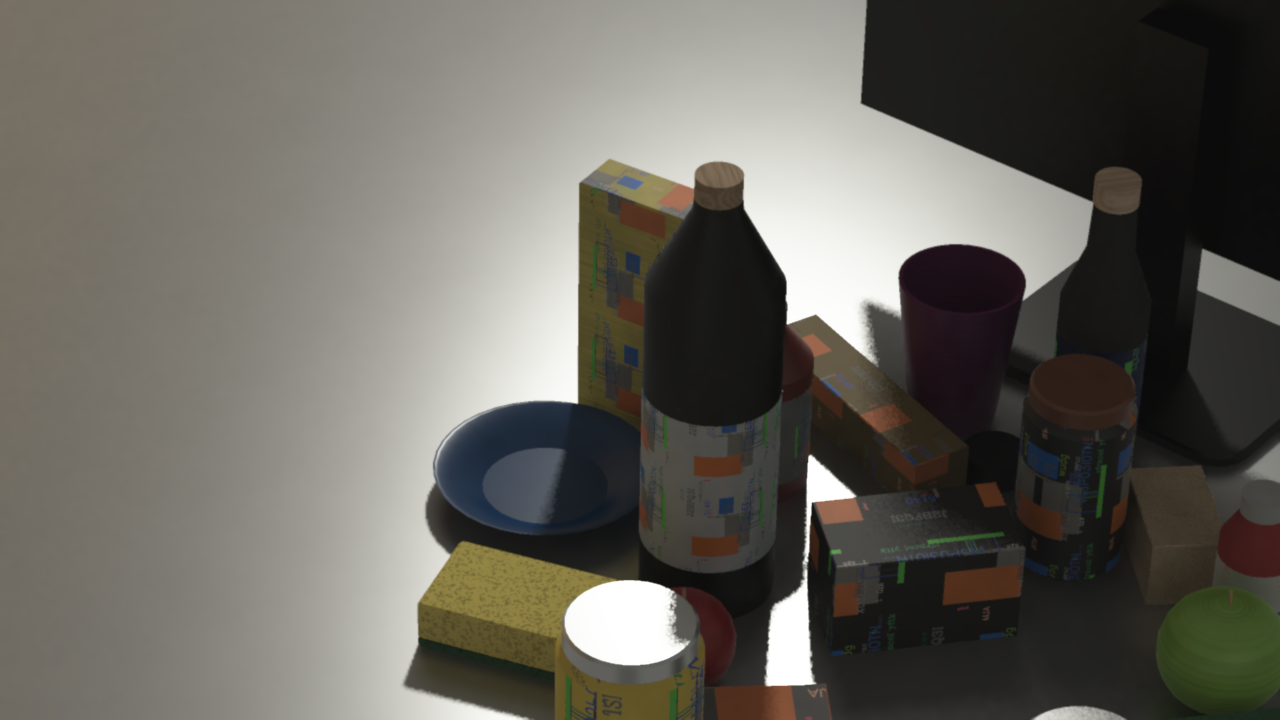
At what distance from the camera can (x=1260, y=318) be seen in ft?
8.708

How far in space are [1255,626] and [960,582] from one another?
18.8 cm

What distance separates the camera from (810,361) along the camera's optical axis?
2.447m

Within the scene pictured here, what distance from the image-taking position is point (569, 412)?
2.535 metres

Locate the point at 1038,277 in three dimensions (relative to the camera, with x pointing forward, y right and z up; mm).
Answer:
(2710, 291, 60)

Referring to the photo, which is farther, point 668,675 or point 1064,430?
point 1064,430

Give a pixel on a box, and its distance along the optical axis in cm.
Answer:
[878,417], 249.6 cm

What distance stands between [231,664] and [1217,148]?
74.4 centimetres

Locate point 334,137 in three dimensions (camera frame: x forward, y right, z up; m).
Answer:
(2.853, -0.235, 0.171)

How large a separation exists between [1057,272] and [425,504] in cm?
53.3

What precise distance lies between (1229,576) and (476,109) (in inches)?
32.29

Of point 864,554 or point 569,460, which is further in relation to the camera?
point 569,460

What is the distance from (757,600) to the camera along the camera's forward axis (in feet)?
7.837

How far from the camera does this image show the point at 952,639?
2364 mm

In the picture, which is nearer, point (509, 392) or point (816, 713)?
point (816, 713)

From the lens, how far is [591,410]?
253.3 centimetres

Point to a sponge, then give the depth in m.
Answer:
(500, 608), 2.333 m

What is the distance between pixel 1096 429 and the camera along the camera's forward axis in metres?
2.346

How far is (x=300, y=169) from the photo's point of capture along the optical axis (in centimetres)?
281.4
